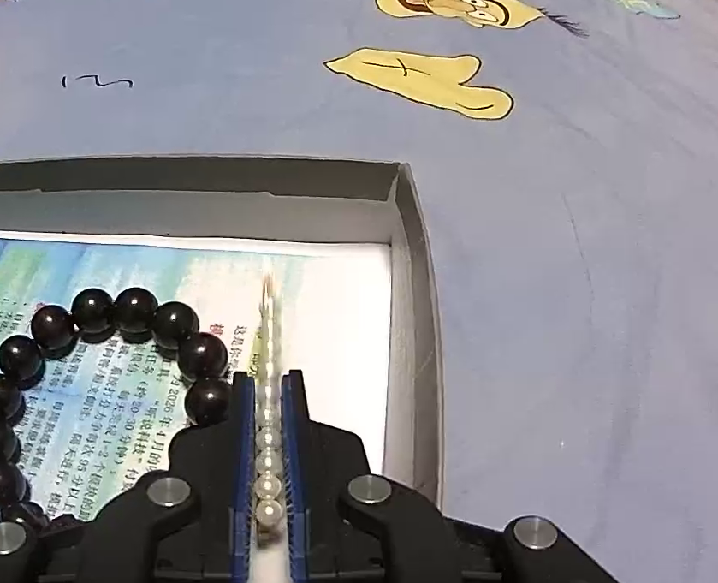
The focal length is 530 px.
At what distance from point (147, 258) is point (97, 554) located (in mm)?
127

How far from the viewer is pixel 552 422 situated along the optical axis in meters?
0.142

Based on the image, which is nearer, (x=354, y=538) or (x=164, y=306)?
(x=354, y=538)

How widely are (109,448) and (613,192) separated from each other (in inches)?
8.49

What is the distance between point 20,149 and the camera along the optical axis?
21.6cm

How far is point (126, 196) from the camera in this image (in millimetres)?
167

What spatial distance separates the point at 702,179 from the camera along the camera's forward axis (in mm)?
223

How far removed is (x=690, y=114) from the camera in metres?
0.266

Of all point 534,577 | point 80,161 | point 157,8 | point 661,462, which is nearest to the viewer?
point 534,577

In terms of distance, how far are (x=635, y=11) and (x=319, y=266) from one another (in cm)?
42.2

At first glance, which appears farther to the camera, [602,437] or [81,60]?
[81,60]

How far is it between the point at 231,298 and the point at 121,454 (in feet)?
0.193

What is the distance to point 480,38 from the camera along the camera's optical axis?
0.307m

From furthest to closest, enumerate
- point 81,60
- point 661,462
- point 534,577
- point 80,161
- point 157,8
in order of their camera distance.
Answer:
point 157,8 > point 81,60 > point 80,161 > point 661,462 > point 534,577

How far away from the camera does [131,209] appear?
0.170 m

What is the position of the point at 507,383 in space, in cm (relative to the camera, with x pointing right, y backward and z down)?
(4.4, -15.0, 2.7)

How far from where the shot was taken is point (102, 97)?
248mm

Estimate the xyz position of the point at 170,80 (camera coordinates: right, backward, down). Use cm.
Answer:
(-10.0, -25.9, -11.6)

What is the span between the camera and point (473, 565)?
0.070 metres

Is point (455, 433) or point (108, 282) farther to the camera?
point (108, 282)

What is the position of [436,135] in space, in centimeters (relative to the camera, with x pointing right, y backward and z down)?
(3.6, -22.8, -6.9)

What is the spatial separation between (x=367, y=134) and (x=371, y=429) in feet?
0.454

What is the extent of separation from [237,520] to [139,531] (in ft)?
0.049
